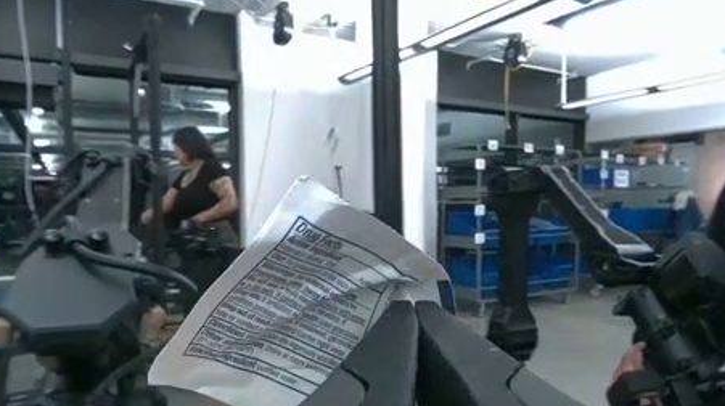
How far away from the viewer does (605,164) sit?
531.7 cm

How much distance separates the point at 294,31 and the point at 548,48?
264.3cm

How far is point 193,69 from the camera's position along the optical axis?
467.1 cm

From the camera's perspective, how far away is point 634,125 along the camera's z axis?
5.445 m

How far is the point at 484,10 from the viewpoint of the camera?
3699 millimetres

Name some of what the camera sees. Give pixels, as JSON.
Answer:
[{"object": "packet", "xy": [291, 315]}]

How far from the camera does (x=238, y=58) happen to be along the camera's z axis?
185.65 inches

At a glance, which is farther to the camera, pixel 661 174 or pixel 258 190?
pixel 661 174

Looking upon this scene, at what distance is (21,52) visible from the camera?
13.426 feet

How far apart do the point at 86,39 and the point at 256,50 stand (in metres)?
1.365

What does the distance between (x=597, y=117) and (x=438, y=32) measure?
9.210 feet

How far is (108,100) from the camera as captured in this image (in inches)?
172.83

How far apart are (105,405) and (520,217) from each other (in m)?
0.677

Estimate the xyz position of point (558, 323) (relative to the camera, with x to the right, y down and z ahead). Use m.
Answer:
(1.721, 1.060, 4.480)

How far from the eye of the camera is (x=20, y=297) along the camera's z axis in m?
0.273

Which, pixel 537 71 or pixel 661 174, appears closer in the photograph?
pixel 661 174

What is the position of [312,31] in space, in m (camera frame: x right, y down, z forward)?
(-0.449, -1.545, 4.818)

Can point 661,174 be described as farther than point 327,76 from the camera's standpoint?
Yes
